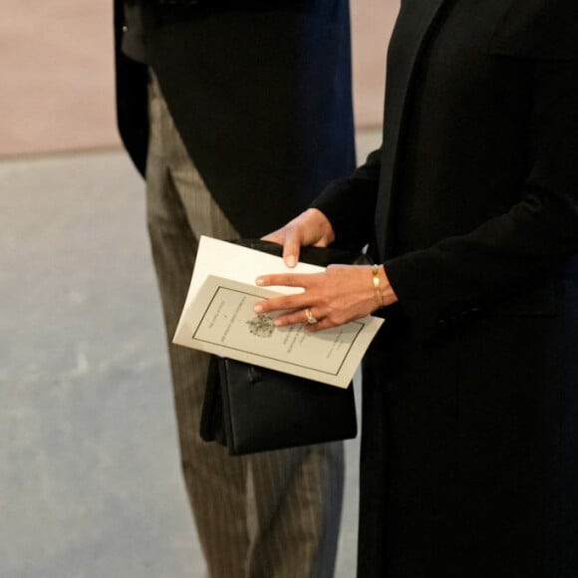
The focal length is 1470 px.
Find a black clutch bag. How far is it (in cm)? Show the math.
Position in the image: (274, 393)
Edges: (252, 452), (334, 249)
Size in the image = √((334 − 252)² + (452 − 249)²) = 219 px
Physical size ≈ 25.9 cm
Depth = focal length × physical size / size in the image = 1470 × 25.9 / 219 = 173.8 cm
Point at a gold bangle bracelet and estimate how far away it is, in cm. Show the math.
Position in the image: (377, 285)
Edges: (374, 265), (380, 306)
Size in the image = √((380 − 374)² + (306 − 265)²) = 41 px
Physical size ≈ 4.6 cm
Depth = focal length × physical size / size in the image = 1470 × 4.6 / 41 = 164.9 cm
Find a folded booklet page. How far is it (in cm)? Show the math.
Position in the image: (257, 333)
Edges: (191, 281), (357, 367)
Size in the image = √((357 − 191)² + (367 − 281)²) = 187 px
Physical size ≈ 21.1 cm
Depth = focal length × physical size / size in the image = 1470 × 21.1 / 187 = 165.9 cm
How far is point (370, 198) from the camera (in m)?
1.832
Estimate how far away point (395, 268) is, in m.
1.608
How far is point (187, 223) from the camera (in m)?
2.184
